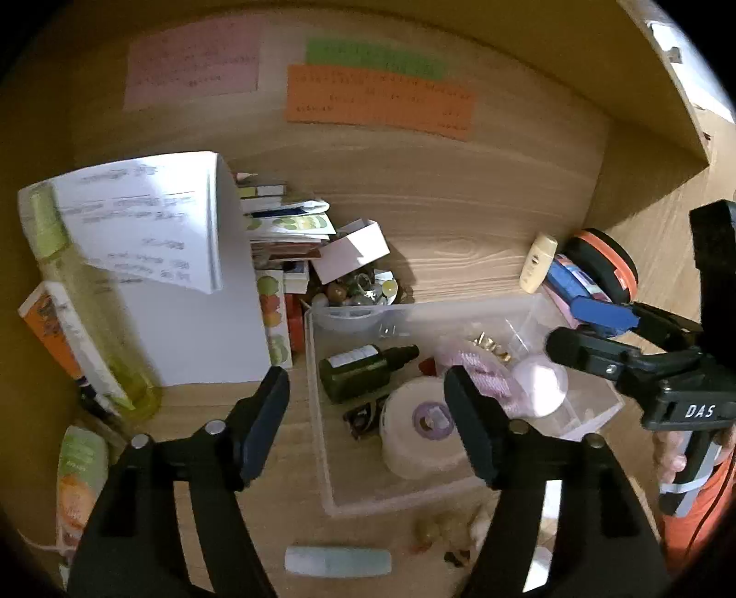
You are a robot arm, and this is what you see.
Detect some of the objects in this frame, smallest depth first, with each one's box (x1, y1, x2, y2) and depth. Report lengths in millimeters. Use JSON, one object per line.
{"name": "beige tape roll", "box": [380, 377, 466, 479], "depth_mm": 158}
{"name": "clear plastic bin", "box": [305, 294, 623, 517], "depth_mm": 187}
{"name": "white paper notebook", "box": [92, 152, 270, 386], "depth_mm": 199}
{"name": "white round container", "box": [511, 354, 569, 418], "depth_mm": 212}
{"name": "orange sticky note", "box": [286, 65, 475, 140], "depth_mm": 220}
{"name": "white small box", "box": [284, 260, 310, 294], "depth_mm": 225}
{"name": "dark green dropper bottle", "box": [318, 345, 420, 403], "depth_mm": 230}
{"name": "white small box", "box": [311, 219, 389, 284], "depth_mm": 260}
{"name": "small yellow bottle", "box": [519, 233, 558, 294], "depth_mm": 383}

